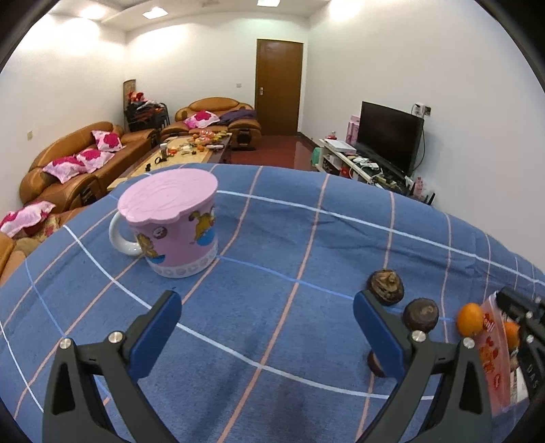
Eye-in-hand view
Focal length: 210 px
Which sits closer to the camera, pixel (x=275, y=182) or pixel (x=333, y=116), in this frame? Reply in plain English.
Comparing pixel (x=275, y=182) with pixel (x=333, y=116), the nearer to the camera is pixel (x=275, y=182).
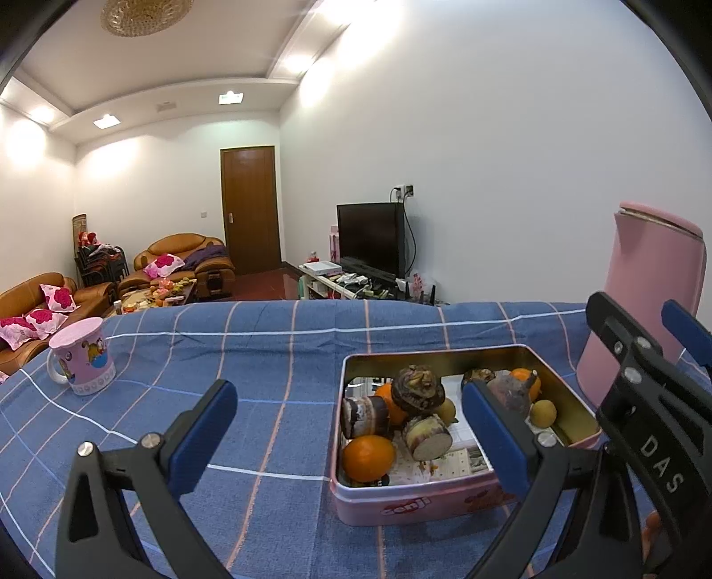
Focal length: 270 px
Which sits closer to the camera, pixel (x=461, y=234) or pixel (x=154, y=202), in this frame? Reply in plain English.
Comparing pixel (x=461, y=234) with pixel (x=154, y=202), the nearer to the camera is pixel (x=461, y=234).
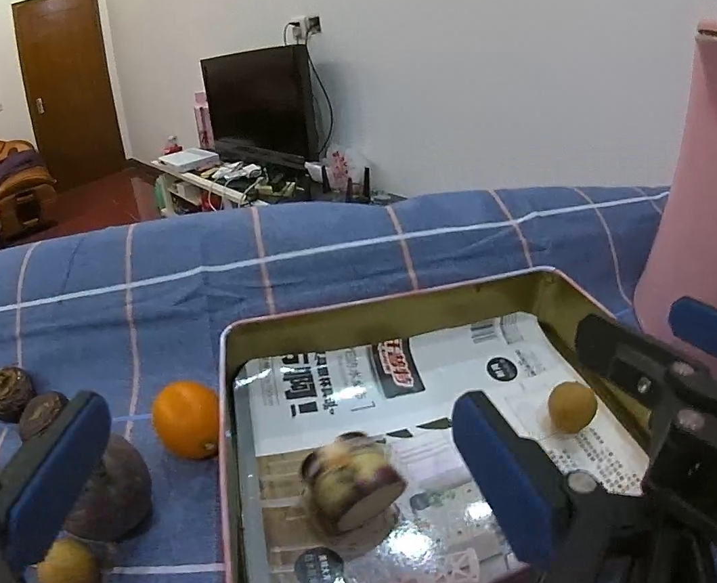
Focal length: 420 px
Which sits closer to the camera, pixel (x=148, y=508) or pixel (x=37, y=479), in this frame? Reply in plain English.
Comparing pixel (x=148, y=508) with pixel (x=37, y=479), the nearer to the camera is pixel (x=37, y=479).
